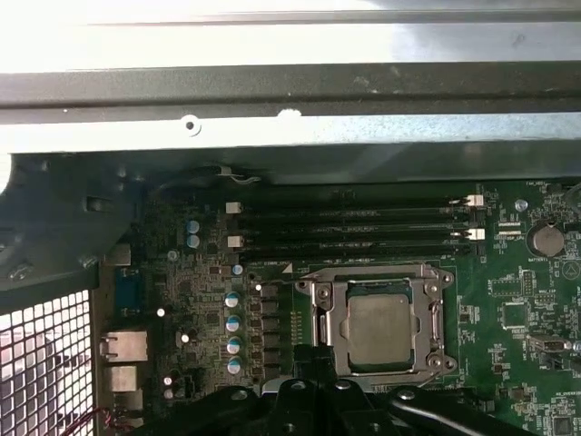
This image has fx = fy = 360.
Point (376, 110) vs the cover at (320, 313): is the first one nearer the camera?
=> yes
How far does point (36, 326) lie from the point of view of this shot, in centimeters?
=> 14.9 centimeters
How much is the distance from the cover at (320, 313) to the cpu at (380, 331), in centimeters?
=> 3.9 centimeters
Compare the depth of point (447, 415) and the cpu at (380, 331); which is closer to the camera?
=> point (447, 415)
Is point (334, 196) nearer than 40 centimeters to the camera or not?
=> yes
